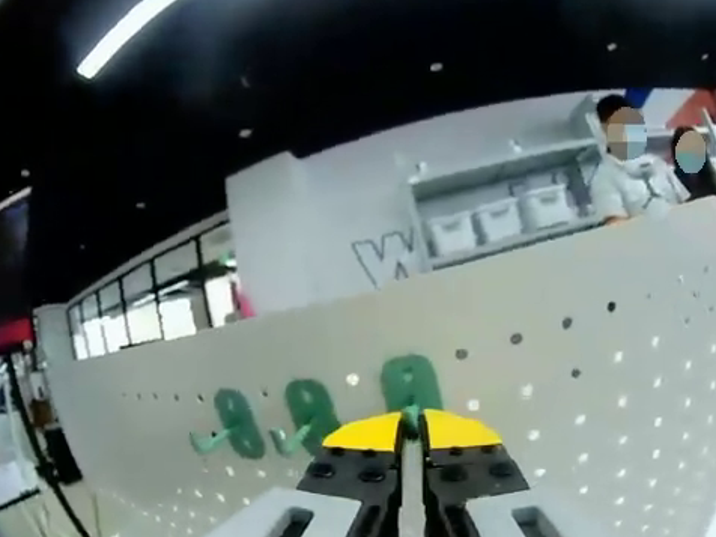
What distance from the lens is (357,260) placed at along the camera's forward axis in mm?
2781

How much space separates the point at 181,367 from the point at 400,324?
0.467ft

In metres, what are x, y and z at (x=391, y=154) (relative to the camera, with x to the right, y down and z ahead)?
(0.282, -1.027, 2.726)

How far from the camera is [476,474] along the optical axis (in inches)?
2.51

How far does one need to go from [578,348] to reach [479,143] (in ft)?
9.137

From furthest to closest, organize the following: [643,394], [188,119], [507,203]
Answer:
[188,119]
[507,203]
[643,394]

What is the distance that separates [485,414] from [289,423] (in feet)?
0.327

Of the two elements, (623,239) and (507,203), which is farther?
(507,203)

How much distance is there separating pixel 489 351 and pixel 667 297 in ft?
0.345

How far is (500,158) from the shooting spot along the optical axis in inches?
76.30

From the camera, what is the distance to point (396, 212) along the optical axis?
8.853 feet

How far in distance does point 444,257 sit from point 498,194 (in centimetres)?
93.9

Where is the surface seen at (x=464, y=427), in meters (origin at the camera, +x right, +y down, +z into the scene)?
(0.033, 0.053, 0.091)

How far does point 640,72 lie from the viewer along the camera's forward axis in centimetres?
176.5

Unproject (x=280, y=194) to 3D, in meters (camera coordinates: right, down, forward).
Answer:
(-0.723, -0.663, 2.814)

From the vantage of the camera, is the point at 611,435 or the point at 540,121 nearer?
the point at 611,435

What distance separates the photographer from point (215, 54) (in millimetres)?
1592

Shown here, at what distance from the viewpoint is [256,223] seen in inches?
112.04

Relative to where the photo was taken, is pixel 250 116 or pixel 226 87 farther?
pixel 250 116

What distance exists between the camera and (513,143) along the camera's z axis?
75.82 inches

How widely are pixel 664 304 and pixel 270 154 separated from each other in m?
3.175

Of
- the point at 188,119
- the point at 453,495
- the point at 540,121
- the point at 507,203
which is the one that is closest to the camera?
the point at 453,495

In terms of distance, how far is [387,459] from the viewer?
0.241ft
